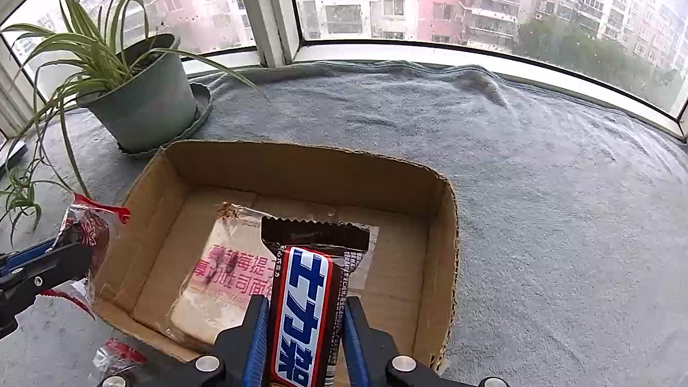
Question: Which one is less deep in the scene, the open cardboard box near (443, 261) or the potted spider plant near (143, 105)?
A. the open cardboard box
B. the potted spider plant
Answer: A.

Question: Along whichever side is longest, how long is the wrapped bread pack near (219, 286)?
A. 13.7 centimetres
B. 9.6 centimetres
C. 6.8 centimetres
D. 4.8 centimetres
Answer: B.

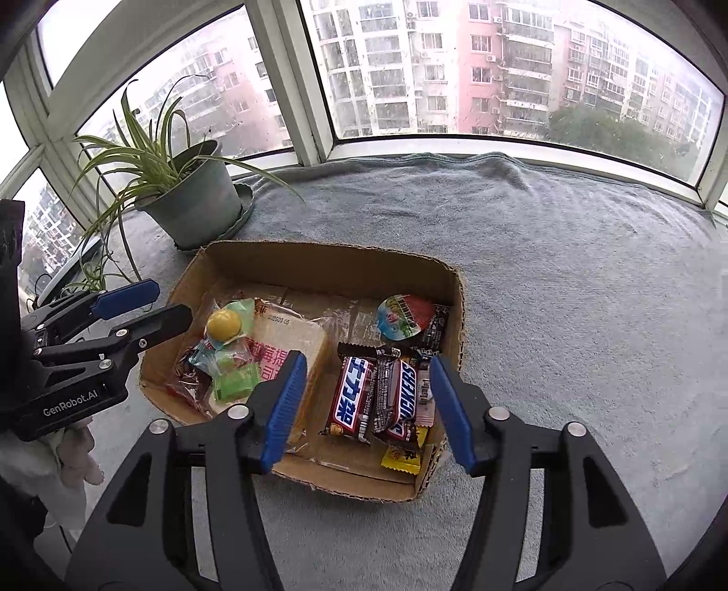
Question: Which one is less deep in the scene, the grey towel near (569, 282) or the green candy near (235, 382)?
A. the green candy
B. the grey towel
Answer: A.

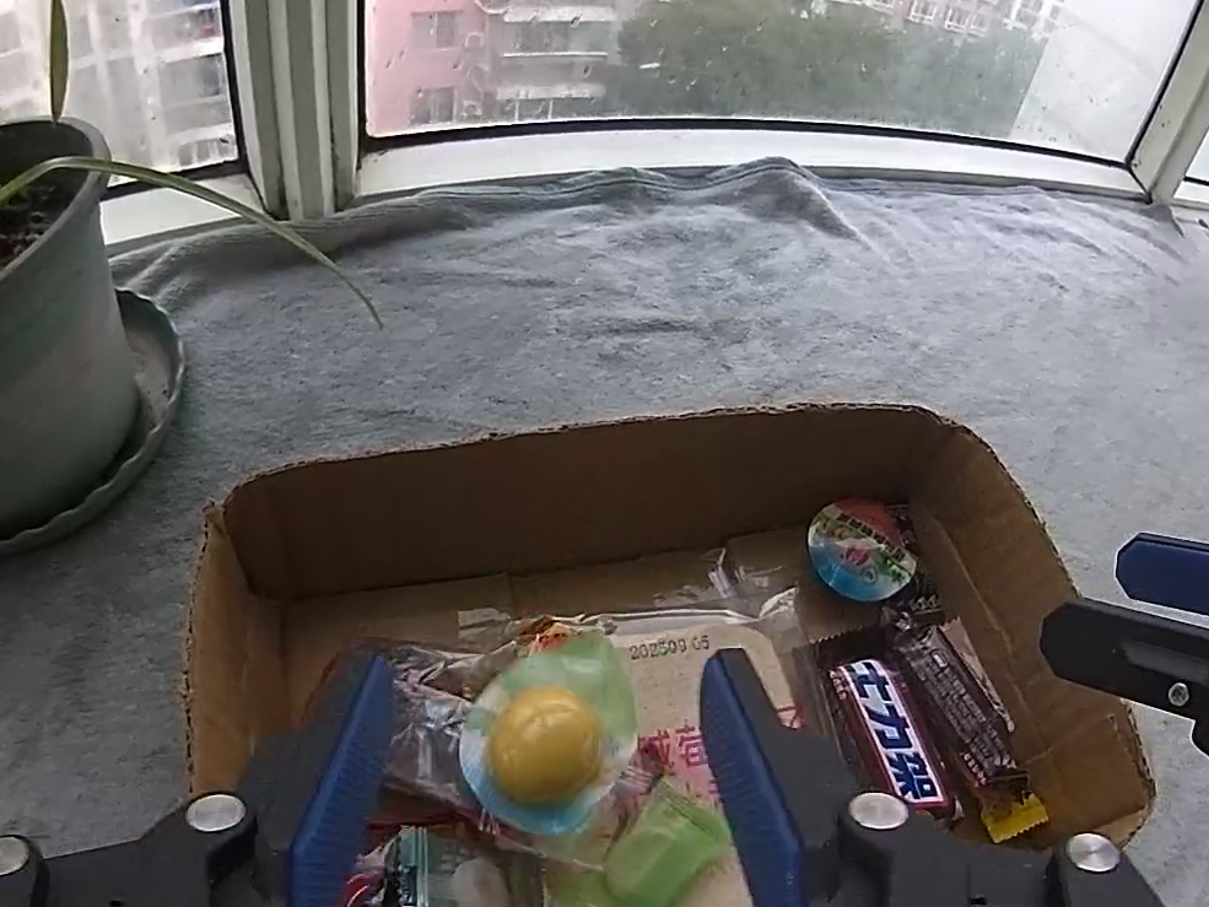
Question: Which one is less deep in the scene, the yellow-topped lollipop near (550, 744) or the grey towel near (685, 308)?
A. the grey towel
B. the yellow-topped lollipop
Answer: B.

